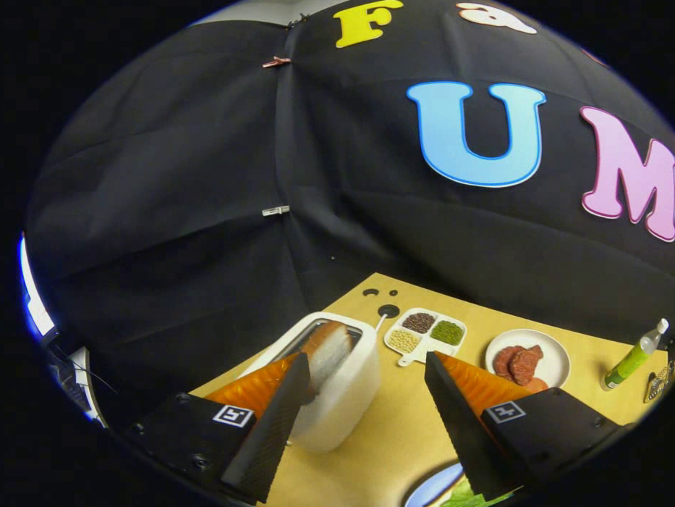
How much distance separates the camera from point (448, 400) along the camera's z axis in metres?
0.085

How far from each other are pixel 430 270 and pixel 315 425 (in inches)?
22.79

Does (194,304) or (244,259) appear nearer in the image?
(194,304)

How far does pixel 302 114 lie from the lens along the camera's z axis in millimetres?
698

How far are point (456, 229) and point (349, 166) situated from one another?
385 mm

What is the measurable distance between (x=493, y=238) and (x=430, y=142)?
0.311 m

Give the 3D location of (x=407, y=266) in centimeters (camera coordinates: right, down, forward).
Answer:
(21.4, 4.6, 70.3)

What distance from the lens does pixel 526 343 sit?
35.0 centimetres

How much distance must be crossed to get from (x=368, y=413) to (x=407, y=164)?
2.099 feet

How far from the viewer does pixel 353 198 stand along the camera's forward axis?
0.733 m

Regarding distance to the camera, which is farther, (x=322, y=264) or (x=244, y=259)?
(x=322, y=264)

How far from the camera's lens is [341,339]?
252 millimetres

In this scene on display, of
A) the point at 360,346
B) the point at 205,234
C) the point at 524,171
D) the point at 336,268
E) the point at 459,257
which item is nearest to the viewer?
the point at 360,346

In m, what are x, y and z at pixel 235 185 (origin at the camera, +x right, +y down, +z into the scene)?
(-0.335, -0.250, 0.692)

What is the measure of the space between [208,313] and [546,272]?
3.310 feet

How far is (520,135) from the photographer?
0.330 meters

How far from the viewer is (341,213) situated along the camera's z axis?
79.8cm

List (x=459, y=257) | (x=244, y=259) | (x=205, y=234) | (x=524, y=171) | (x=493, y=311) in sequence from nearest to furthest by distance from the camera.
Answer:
1. (x=524, y=171)
2. (x=493, y=311)
3. (x=459, y=257)
4. (x=205, y=234)
5. (x=244, y=259)

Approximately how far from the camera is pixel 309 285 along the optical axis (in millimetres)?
956

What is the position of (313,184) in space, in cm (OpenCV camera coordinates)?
(-8.9, -27.7, 79.8)

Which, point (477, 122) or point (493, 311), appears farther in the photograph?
point (493, 311)

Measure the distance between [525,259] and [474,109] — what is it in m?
0.429

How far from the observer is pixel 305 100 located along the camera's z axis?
0.670 metres
